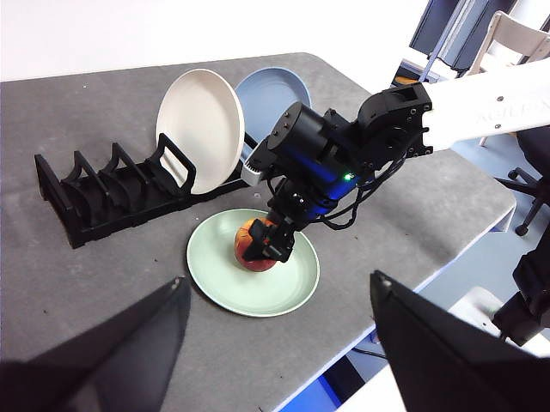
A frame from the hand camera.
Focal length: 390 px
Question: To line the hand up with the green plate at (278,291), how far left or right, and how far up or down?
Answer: left by 0.005 m, down by 0.244 m

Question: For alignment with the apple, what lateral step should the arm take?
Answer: left by 0.052 m

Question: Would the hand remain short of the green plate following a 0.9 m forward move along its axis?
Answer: no

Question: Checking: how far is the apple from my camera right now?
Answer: 0.543 m

